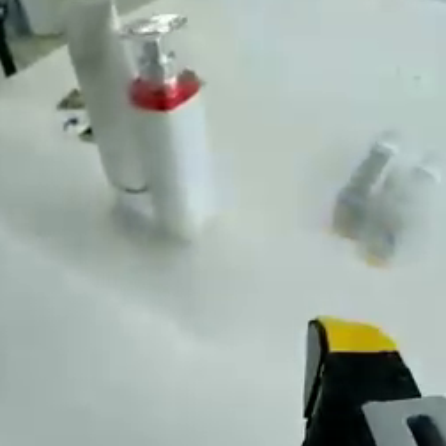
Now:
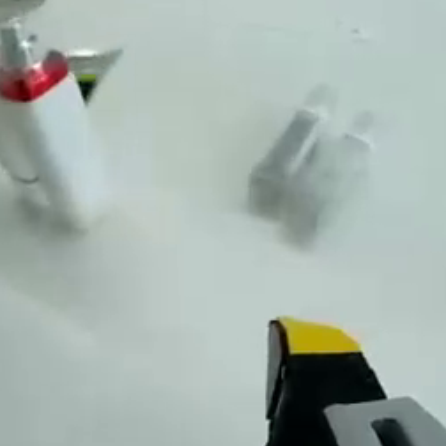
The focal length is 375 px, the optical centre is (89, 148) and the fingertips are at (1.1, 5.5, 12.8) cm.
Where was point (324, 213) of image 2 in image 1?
[399, 235]
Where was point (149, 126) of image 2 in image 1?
[240, 154]
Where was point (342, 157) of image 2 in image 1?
[414, 186]
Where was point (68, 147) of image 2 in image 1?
[189, 158]
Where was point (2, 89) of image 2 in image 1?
[137, 98]
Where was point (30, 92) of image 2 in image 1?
[166, 104]
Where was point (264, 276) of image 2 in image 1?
[343, 290]
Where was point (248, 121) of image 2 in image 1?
[328, 153]
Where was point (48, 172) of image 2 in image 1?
[164, 182]
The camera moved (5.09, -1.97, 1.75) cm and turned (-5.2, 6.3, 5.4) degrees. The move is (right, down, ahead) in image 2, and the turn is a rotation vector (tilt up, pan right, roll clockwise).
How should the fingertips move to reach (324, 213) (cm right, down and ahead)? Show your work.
Match in image 1: (399, 235)
Lens distortion: too large to triangulate
Depth by eye ≈ 19.7 cm
Right of the camera ≈ 14.6 cm
Down from the camera ≈ 4.0 cm
Offset = (right, down, depth) − fingertips = (14.6, 4.0, 19.7) − (1.1, 5.5, 12.8) = (13.5, -1.5, 6.9) cm
Between the fingers? no
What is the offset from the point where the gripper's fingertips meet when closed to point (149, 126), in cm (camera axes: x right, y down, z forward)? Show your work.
Match in image 1: (240, 154)
Lens distortion: too large to triangulate
Depth by eye ≈ 34.8 cm
Right of the camera = (x − centre x) × depth ÷ focal length = (149 − 89) × 34.8 ÷ 375 = 5.6 cm
Down from the camera = (y − centre y) × depth ÷ focal length = (126 − 148) × 34.8 ÷ 375 = -2.0 cm
Offset = (right, down, depth) − fingertips = (5.6, -2.0, 34.8) − (1.1, 5.5, 12.8) = (4.5, -7.5, 22.0) cm
Between the fingers? no
